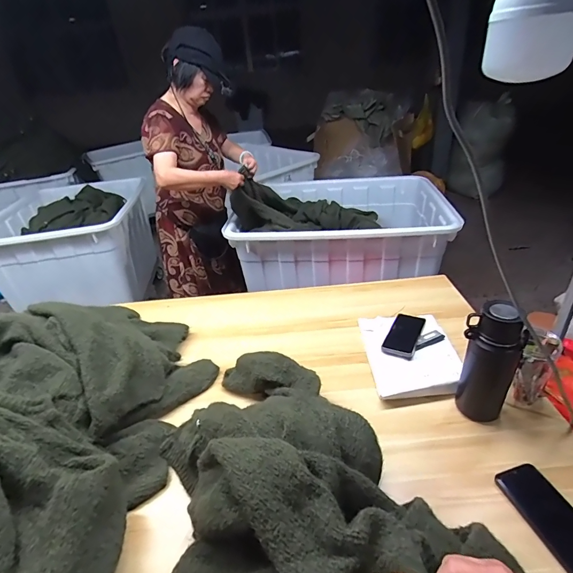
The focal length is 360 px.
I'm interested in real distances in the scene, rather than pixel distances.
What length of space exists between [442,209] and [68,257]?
68.98 inches

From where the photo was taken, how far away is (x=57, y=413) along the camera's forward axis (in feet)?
2.119

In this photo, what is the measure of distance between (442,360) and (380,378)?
0.166 metres

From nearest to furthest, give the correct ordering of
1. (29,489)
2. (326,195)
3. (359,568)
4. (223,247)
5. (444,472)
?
(359,568) < (29,489) < (444,472) < (223,247) < (326,195)

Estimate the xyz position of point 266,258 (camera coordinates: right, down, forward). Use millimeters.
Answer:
(-83, -119, 1516)

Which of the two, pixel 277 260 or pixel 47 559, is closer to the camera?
pixel 47 559

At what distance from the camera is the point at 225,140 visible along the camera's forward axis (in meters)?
1.578

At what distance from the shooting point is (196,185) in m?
1.337

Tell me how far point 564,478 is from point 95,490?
0.751 metres

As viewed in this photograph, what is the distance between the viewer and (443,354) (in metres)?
0.862

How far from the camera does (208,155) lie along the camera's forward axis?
1.433 metres

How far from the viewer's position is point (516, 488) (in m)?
0.588

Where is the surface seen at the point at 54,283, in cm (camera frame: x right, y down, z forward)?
(-116.1, -1.5, 178.9)

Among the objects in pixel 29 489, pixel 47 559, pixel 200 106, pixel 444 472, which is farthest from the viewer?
pixel 200 106

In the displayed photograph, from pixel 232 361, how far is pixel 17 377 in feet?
1.417

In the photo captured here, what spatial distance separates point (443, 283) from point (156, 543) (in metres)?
0.981

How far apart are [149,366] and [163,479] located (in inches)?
9.59

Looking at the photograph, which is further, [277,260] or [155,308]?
[277,260]

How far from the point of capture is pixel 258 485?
45.3cm

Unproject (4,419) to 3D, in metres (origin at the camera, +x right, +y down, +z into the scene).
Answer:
(-0.476, 0.225, 0.602)

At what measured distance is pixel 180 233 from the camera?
150.7 cm

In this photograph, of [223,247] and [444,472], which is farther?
[223,247]

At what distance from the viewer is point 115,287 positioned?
6.231ft
